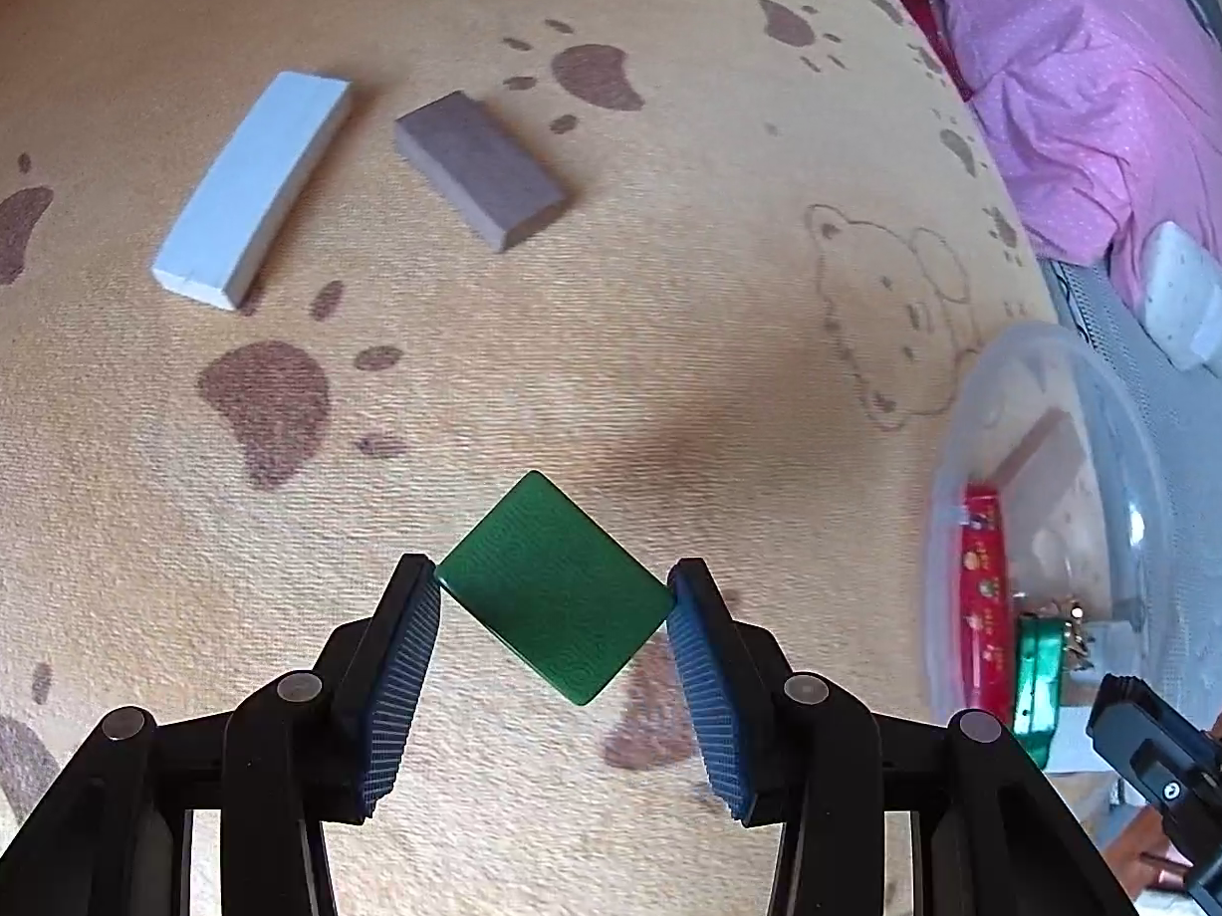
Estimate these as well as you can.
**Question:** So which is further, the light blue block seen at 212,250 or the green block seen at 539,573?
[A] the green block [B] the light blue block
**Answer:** [B] the light blue block

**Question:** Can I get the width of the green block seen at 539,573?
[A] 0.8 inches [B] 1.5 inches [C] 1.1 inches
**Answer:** [B] 1.5 inches

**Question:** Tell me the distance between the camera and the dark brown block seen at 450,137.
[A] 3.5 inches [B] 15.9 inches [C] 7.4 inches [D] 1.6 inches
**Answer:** [C] 7.4 inches

